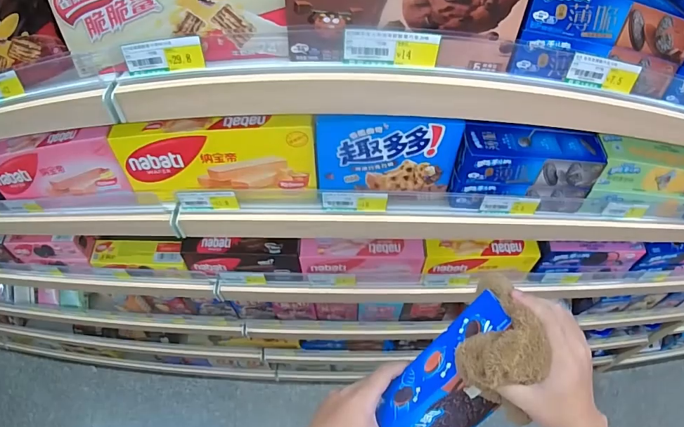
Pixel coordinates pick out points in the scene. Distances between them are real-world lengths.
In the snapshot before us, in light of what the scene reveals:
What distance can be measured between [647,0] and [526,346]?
1.067 ft

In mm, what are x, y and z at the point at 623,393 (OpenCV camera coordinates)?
(1116, 715, 1356)

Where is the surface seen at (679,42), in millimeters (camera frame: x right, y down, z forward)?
(315, -173, 298)

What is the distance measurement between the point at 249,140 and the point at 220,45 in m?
0.133

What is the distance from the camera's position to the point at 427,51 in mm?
341

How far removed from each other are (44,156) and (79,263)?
28.1 cm

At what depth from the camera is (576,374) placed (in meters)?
0.315

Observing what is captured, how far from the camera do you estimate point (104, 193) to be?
52.7 centimetres

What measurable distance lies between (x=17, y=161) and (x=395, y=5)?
0.512 m

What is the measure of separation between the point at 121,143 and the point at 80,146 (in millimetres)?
62

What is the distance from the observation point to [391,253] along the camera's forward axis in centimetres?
67.0

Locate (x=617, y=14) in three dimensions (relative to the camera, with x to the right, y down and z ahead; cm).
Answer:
(23.1, -17.9, 29.1)

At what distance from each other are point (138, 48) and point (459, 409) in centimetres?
44.9

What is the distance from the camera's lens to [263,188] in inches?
21.29

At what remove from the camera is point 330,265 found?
0.683 m

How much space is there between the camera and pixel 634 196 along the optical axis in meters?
0.512

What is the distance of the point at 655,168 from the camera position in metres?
0.477

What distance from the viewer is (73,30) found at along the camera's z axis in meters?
0.327
